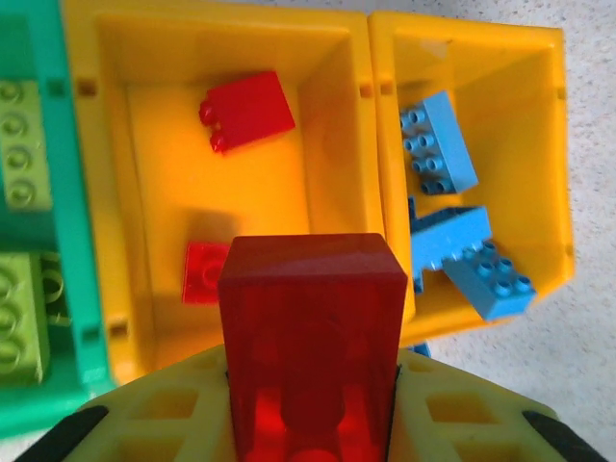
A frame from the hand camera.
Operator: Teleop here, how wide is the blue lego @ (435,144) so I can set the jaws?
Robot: 3.3 cm
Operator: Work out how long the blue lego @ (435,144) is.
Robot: 6.0 cm
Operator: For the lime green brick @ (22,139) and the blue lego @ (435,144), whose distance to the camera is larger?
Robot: the blue lego
